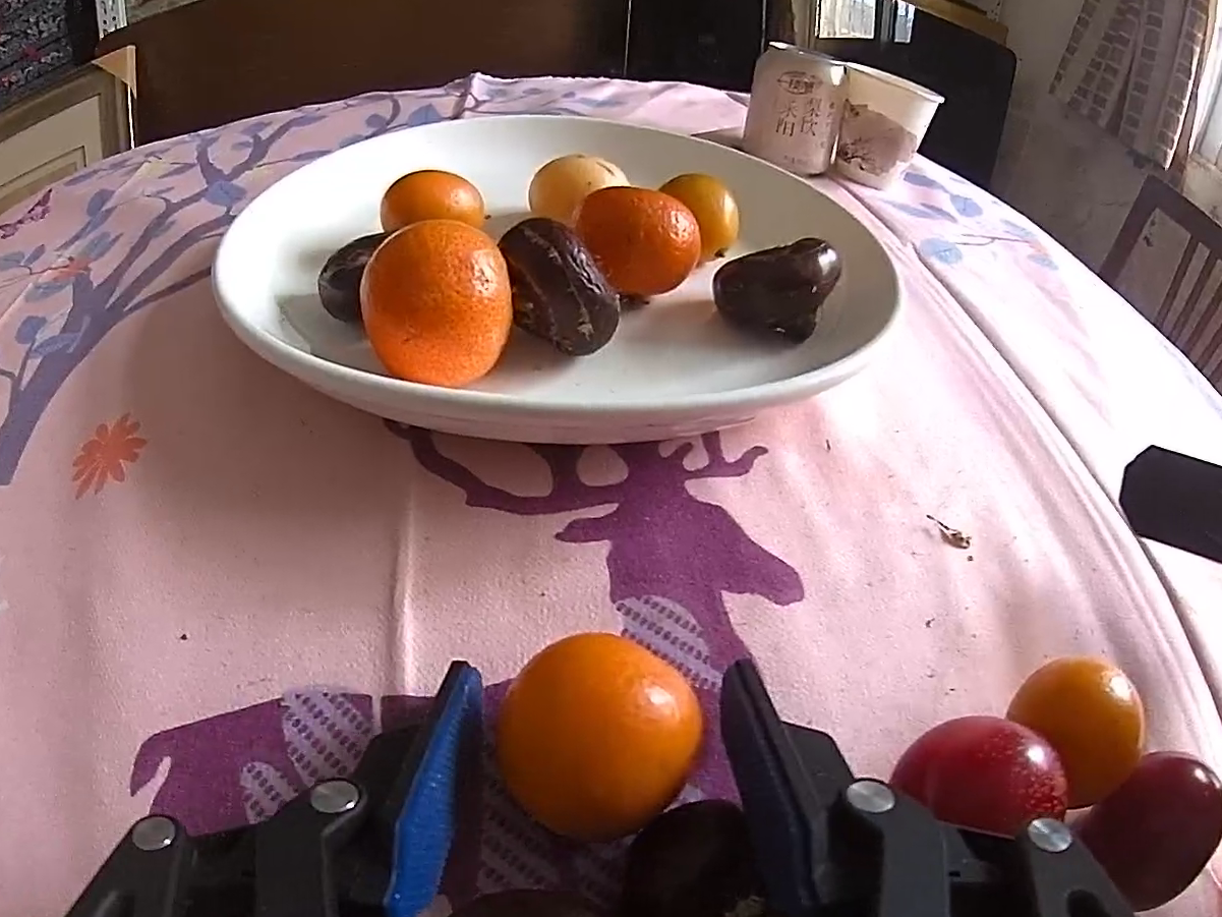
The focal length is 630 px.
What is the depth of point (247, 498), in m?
0.152
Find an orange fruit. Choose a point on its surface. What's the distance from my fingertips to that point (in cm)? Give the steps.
Where the fingertips would meet: pixel (598, 688), depth ≈ 13.1 cm
Orange fruit: pixel (598, 730), depth ≈ 9.5 cm
Ahead = object depth − fingertip depth = 9.5 − 13.1 = -3.6 cm
Right of the fingertips ≈ 0.0 cm
Down from the fingertips ≈ -0.3 cm
Total distance = √(ahead² + right² + down²) = √((-3.6)² + 0.0² + (-0.3)²) = 3.6 cm
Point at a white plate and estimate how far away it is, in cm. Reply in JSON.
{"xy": [678, 371], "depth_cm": 18.8}
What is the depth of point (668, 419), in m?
0.136
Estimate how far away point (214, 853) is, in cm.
6.6
